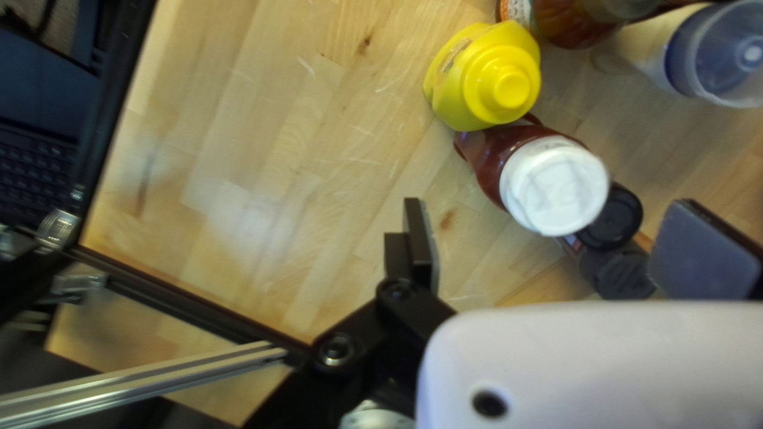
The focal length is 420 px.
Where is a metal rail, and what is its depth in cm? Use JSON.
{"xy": [143, 381], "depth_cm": 33.3}
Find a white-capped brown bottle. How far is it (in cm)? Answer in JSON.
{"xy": [553, 187], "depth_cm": 22.4}
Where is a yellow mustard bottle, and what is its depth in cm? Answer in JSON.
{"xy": [482, 75], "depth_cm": 21.5}
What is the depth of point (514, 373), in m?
0.076
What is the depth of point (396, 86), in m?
0.352
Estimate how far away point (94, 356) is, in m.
0.470
